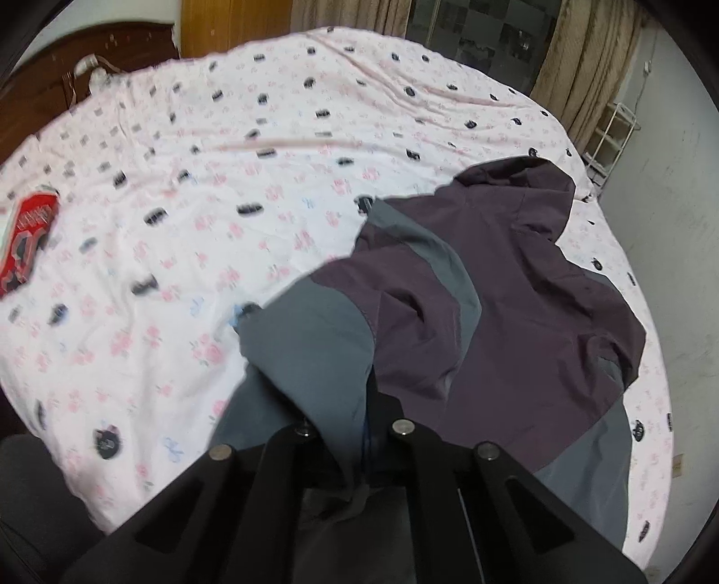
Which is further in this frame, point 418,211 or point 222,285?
point 418,211

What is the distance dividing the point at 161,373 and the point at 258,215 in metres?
0.208

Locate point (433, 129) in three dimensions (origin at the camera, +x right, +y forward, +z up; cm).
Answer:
(19.8, 55.7, 41.9)

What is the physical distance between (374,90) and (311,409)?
2.457 feet

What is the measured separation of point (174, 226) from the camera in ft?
0.925

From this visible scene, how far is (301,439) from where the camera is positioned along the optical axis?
8.0cm

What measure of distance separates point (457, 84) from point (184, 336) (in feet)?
2.797

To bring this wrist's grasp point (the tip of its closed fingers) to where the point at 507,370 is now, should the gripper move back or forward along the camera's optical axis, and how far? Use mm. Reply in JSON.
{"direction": "forward", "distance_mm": 81}

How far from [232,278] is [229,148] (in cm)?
30.6

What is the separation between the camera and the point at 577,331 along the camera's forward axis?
0.229 m

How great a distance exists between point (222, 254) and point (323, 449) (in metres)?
0.246

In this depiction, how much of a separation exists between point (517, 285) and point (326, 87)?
2.151ft

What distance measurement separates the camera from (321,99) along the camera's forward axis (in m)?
0.560

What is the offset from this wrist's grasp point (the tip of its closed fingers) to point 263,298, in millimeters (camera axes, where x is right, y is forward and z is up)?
(-84, 120, 41)

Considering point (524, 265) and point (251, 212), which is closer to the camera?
point (524, 265)

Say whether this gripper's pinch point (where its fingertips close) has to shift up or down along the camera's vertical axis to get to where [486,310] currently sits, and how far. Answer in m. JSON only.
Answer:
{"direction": "up", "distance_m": 0.029}

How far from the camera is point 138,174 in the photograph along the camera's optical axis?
0.338 m

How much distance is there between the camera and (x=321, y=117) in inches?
21.09

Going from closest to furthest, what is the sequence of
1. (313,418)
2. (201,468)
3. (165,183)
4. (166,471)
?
(201,468), (313,418), (166,471), (165,183)

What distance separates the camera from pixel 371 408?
96 mm

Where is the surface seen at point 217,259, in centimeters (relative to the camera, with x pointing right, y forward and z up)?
(-14.0, 26.3, 4.5)

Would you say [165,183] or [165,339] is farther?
[165,183]

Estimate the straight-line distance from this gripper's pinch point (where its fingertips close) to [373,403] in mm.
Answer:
31

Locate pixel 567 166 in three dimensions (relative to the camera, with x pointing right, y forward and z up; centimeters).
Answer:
(57.1, 50.3, 36.1)

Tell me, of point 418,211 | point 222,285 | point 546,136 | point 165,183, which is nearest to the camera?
point 222,285

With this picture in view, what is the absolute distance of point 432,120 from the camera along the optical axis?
574mm

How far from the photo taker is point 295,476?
0.216ft
